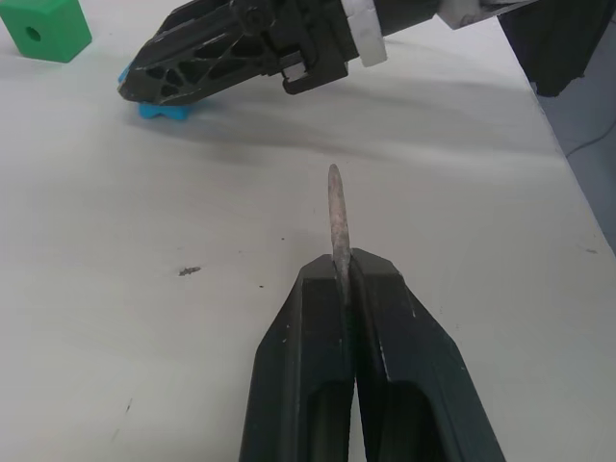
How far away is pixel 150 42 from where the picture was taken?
0.154 m

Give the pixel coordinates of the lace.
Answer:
(336, 217)

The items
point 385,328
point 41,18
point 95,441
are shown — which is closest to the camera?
point 385,328

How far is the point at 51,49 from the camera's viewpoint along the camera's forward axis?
211mm

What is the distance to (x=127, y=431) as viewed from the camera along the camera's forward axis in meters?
0.100

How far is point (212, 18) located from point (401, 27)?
7.5 cm

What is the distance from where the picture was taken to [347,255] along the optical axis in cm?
9.2

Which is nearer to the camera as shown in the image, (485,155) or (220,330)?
(220,330)

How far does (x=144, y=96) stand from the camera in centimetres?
16.3

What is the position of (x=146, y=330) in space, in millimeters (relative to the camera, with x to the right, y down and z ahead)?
(-50, 32, 118)

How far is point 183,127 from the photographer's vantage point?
183 mm

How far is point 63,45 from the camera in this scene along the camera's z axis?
0.687 ft

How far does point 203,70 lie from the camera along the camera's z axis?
0.488ft

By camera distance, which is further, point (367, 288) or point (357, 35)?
point (357, 35)

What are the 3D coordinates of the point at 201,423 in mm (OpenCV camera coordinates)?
(-29, 53, 102)

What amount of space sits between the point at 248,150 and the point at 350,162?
47 mm

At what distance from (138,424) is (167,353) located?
20mm

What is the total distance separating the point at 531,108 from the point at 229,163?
175 millimetres
